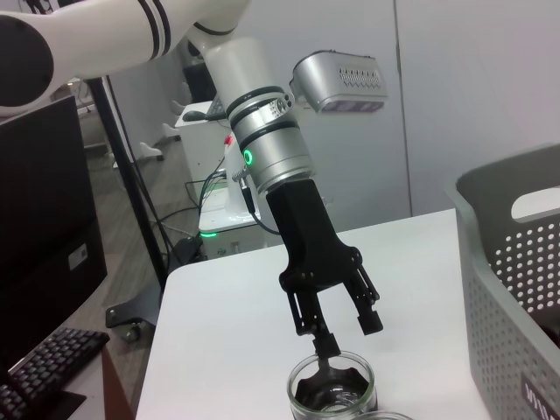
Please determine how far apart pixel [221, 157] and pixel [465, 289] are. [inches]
Around 68.7 in, point to point.
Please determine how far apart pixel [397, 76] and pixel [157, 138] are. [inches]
Around 118.5 in, point to point.
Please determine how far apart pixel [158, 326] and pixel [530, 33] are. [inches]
Around 23.6 in, point to point.
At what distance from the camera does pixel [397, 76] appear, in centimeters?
About 71.0 cm.
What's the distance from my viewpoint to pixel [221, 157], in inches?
82.6 in, roughly.
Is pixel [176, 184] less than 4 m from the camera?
Yes.
